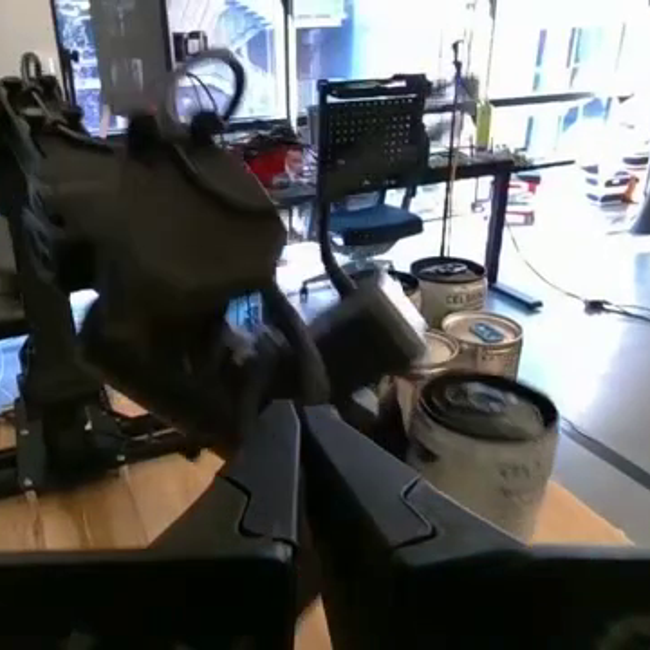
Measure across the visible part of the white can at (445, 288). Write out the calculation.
Physical size: about 4.7 cm
Opposite edges: (421, 295), (484, 279)
Size in pixels = sqrt((484 - 421)^2 + (295 - 279)^2) = 65 px
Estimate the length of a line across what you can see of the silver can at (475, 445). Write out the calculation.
Physical size: about 5.7 cm
Opposite edges: (412, 425), (551, 471)
Size in pixels = sqrt((551 - 412)^2 + (471 - 425)^2) = 146 px
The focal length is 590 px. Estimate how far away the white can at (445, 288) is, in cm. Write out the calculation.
Distance = focal length * physical size / size in pixels = 590 * 4.7 / 65 = 42.7 cm
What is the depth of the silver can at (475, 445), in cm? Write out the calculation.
Distance = focal length * physical size / size in pixels = 590 * 5.7 / 146 = 23.0 cm
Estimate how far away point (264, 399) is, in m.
0.254
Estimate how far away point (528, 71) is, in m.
3.975
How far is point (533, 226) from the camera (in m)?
4.170
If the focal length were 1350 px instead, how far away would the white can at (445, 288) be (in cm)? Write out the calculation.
Distance = focal length * physical size / size in pixels = 1350 * 4.7 / 65 = 97.6 cm
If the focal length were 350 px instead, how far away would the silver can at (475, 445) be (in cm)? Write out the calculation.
Distance = focal length * physical size / size in pixels = 350 * 5.7 / 146 = 13.7 cm
